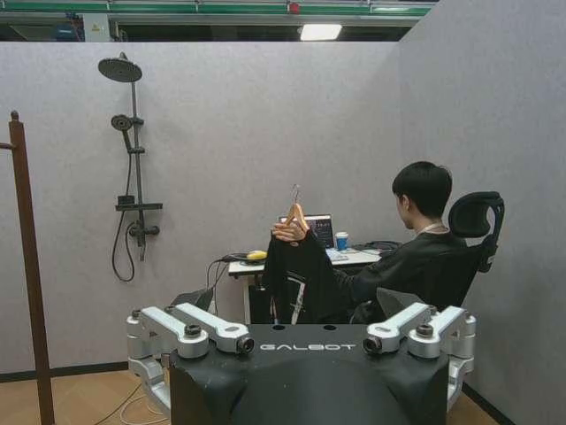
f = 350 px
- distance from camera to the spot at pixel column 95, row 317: 229 cm
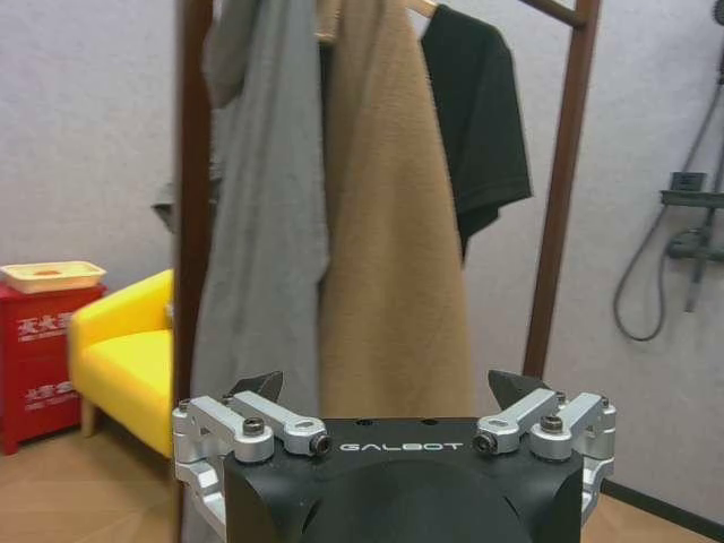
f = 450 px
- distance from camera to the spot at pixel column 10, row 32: 152 cm
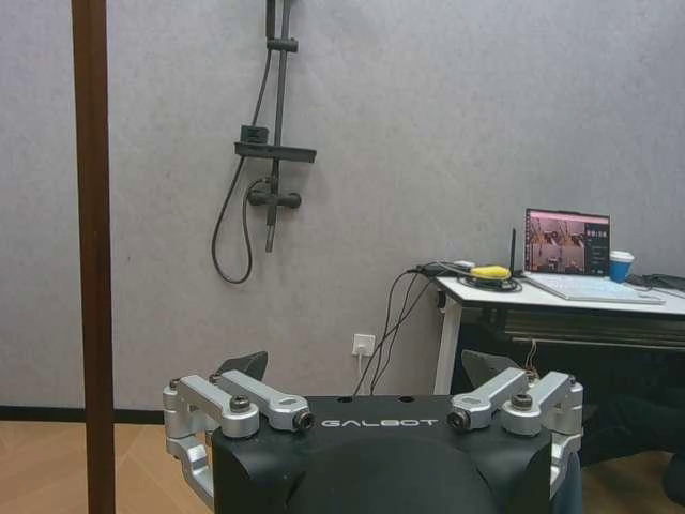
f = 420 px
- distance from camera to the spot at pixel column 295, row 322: 166 cm
